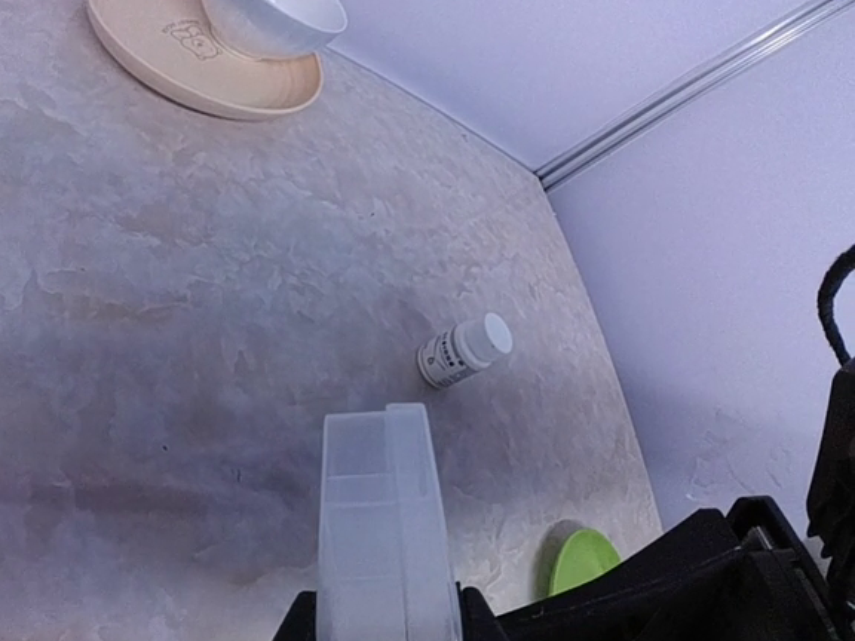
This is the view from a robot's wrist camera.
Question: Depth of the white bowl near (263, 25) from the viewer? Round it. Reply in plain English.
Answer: The camera is 30 cm from the white bowl near (263, 25).

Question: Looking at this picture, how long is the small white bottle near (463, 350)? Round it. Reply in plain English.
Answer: I'd say 6 cm.

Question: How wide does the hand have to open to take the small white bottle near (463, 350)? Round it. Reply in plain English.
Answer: 3 cm, roughly.

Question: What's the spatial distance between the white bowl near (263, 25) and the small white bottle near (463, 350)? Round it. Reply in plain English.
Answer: It's about 26 cm.

